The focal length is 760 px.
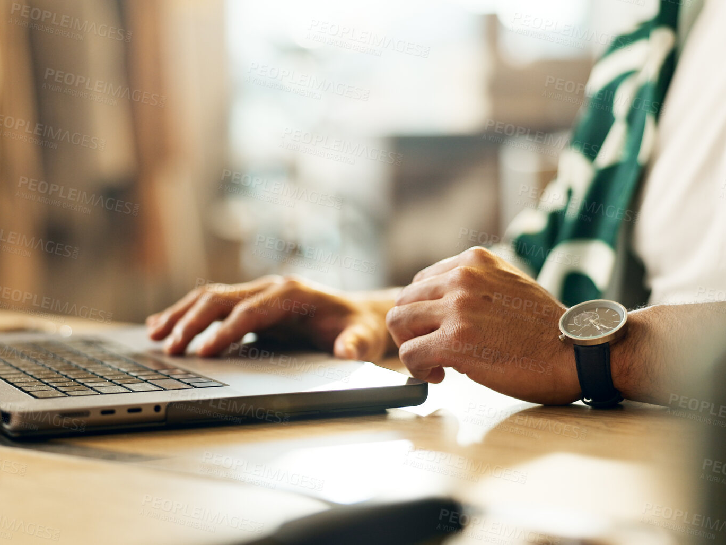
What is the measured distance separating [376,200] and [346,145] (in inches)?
13.3

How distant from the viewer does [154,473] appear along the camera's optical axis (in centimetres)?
44

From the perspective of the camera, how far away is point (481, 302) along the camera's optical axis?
0.70 metres

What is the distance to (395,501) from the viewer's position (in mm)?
416

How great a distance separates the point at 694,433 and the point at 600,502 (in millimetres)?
174

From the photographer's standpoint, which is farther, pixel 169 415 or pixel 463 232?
pixel 463 232

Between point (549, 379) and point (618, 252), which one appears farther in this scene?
point (618, 252)

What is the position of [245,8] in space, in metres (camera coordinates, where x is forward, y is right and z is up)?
(3.58, -0.56, 1.26)

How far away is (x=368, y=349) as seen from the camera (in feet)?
2.75

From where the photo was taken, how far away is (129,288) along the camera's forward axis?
324 cm

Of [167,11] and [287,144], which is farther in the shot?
[287,144]

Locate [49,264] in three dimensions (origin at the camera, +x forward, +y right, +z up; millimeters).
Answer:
(3156, -1335, 36)

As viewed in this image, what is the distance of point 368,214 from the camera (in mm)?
4049

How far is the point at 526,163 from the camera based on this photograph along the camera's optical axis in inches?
155

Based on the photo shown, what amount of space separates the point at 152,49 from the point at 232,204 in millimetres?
785

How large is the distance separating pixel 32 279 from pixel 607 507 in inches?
119

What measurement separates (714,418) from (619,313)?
0.26 meters

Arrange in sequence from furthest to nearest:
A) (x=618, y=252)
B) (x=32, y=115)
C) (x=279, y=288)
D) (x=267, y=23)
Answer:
1. (x=267, y=23)
2. (x=32, y=115)
3. (x=618, y=252)
4. (x=279, y=288)

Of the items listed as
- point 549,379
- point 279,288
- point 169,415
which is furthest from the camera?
point 279,288

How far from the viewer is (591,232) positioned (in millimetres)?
1115

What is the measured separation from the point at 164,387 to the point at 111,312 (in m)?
2.83

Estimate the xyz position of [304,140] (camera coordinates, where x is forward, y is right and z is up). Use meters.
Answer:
(3.92, -0.30, 0.68)

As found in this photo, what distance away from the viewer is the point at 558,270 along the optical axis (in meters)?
1.12
